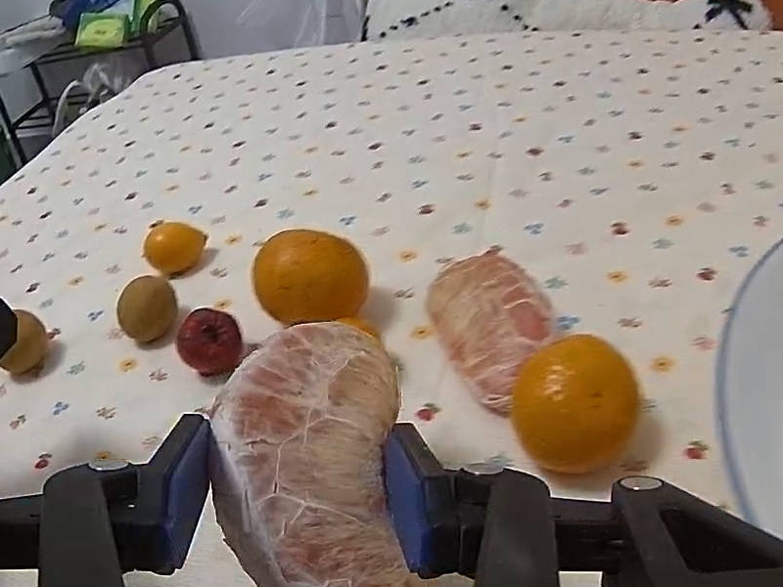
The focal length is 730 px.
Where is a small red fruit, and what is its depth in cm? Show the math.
Pixel: (207, 336)
Endpoints: (175, 341), (243, 341)
Apparent size = 243 - 175 = 68 px
Real size ≈ 2.5 cm
Distance = focal length × real size / apparent size = 730 × 2.5 / 68 = 26.8 cm
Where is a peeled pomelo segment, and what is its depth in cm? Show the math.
Pixel: (489, 313)
Endpoints: (450, 359), (541, 291)
Apparent size = √((541 - 450)² + (359 - 291)²) = 114 px
Real size ≈ 3.9 cm
Distance = focal length × real size / apparent size = 730 × 3.9 / 114 = 25.0 cm
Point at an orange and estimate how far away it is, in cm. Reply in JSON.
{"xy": [576, 392], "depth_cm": 18.7}
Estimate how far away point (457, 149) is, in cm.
37.6
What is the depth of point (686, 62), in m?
0.408
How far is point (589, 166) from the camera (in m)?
0.334
